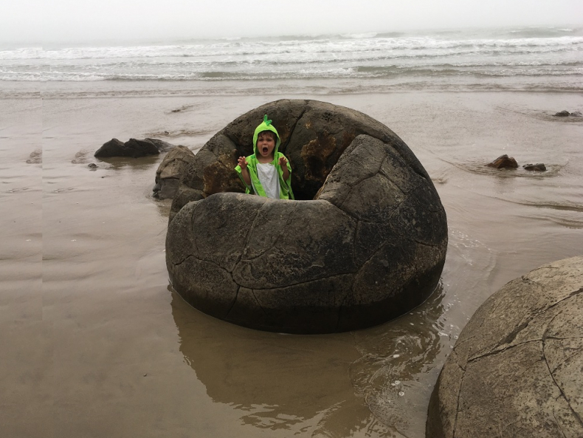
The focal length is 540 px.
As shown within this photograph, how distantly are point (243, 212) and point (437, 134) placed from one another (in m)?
6.68

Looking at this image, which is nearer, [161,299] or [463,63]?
[161,299]

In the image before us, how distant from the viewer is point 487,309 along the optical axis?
9.19ft

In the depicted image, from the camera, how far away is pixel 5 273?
459cm

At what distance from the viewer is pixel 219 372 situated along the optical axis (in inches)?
135

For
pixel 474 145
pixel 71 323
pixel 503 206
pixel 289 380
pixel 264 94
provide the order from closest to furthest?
pixel 289 380, pixel 71 323, pixel 503 206, pixel 474 145, pixel 264 94

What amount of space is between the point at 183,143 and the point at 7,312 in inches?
227

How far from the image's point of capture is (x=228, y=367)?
3477 mm

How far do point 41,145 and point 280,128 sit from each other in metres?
6.09

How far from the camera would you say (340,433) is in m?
2.90

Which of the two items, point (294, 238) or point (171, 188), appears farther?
point (171, 188)

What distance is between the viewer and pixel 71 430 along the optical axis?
9.53ft

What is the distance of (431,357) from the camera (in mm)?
3544

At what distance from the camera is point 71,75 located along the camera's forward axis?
781 inches

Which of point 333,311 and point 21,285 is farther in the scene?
point 21,285

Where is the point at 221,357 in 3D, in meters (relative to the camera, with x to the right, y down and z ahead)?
(-0.46, 0.91, 3.56)

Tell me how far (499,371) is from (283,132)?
297 centimetres

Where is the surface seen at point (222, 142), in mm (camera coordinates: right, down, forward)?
(-601, -669, 4742)

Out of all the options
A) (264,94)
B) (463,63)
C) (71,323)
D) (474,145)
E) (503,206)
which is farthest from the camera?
(463,63)

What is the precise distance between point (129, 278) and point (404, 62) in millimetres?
17991

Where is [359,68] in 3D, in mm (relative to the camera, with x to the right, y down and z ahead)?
(2385, -5317, 19205)

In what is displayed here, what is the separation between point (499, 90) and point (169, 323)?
12.4m

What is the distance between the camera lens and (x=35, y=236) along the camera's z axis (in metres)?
5.32
